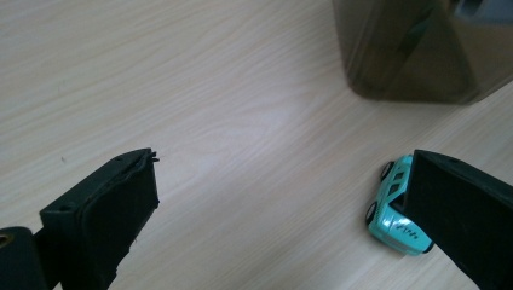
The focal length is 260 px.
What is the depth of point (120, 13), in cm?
29.8
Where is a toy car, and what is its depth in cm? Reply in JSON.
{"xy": [392, 212], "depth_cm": 16.9}
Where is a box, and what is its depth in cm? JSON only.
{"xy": [410, 54], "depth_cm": 18.0}
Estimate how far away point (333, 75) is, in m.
0.25
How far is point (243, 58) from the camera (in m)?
0.26
